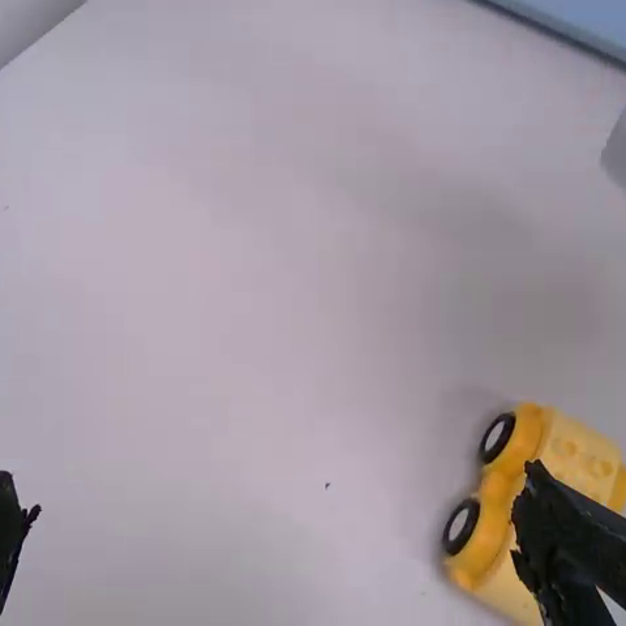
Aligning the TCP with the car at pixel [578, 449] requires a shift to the right.
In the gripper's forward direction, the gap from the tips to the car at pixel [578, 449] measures 10.8 centimeters.
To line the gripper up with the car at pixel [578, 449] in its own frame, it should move 14.2 centimeters to the right and 8.1 centimeters down.
